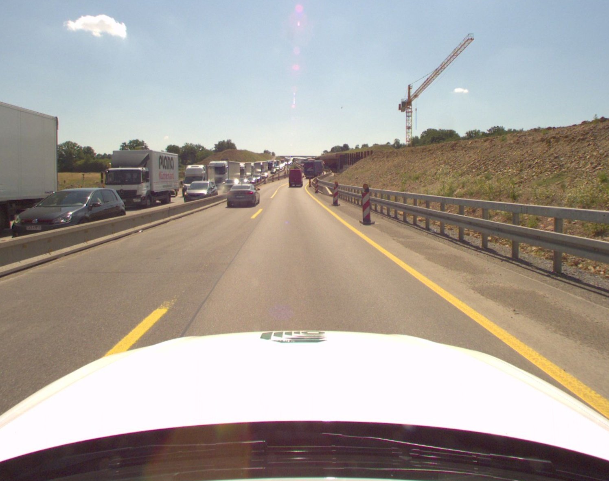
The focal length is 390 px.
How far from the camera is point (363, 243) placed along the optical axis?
1033 cm

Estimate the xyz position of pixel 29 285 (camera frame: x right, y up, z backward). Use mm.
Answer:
(-4318, -674, -6154)

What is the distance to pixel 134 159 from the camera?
2336cm

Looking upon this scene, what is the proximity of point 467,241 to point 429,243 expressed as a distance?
1.21 metres

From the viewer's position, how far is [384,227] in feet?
45.4

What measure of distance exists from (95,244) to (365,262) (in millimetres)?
6688

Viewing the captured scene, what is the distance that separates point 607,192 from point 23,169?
1875 centimetres

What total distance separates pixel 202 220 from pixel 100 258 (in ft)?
26.8

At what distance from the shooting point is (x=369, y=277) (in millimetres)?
6633

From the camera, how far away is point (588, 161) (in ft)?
54.5

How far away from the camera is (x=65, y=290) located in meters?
5.80

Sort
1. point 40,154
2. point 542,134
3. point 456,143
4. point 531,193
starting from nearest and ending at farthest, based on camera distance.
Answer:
point 40,154, point 531,193, point 542,134, point 456,143

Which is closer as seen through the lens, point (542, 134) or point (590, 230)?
point (590, 230)

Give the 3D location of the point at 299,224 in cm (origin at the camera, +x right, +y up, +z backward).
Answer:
(-23, 65, -1498)

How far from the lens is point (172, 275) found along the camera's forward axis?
6.83 meters

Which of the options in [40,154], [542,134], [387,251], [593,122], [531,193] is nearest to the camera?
[387,251]

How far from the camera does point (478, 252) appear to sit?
9.47m

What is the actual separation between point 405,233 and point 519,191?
28.4 feet

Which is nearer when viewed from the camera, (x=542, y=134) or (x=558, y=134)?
(x=558, y=134)

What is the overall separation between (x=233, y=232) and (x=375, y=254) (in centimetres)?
544

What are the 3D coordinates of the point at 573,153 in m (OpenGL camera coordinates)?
(12.31, 4.01, -18.25)

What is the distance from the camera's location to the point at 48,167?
13463 mm

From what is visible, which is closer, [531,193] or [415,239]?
[415,239]
